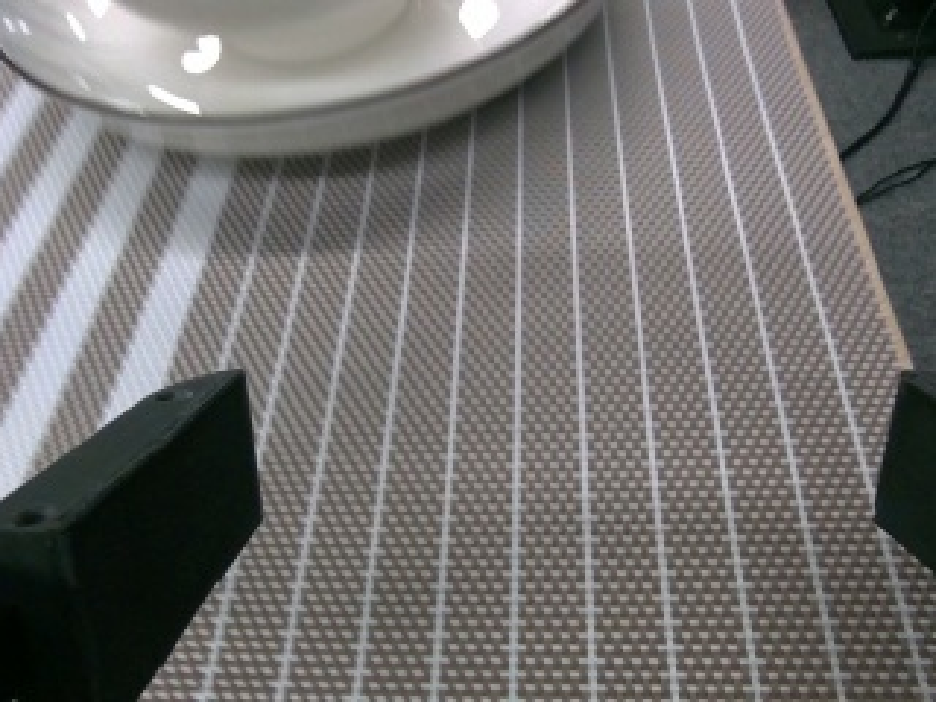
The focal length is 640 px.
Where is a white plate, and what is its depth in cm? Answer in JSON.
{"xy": [326, 80], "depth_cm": 17.9}
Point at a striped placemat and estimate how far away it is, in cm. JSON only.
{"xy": [542, 305], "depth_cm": 14.1}
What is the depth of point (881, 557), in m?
0.109
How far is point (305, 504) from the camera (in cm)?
12.1
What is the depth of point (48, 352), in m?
0.143
